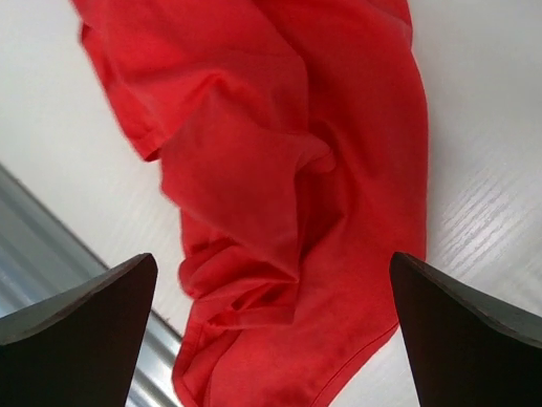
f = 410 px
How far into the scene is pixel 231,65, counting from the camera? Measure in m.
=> Estimated at 0.180 m.
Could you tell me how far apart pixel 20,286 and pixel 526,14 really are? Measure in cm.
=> About 36.7 cm apart.
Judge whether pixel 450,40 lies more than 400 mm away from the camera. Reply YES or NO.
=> NO
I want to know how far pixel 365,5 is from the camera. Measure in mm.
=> 192 mm or so.
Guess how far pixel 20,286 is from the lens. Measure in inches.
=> About 12.1 in.
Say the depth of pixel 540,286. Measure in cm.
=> I'd estimate 20.8 cm.
